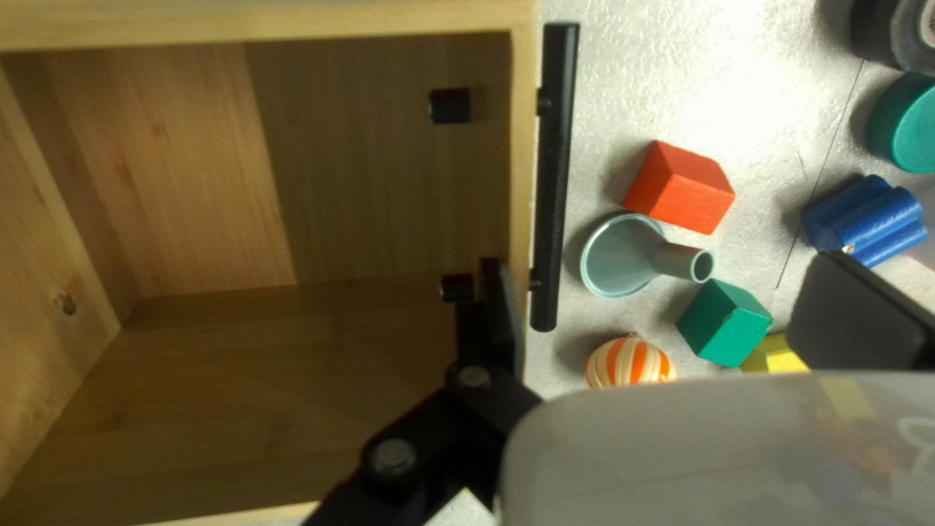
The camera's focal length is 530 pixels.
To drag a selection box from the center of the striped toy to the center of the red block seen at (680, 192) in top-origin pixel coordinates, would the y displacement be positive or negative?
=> negative
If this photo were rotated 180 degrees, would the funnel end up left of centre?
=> yes
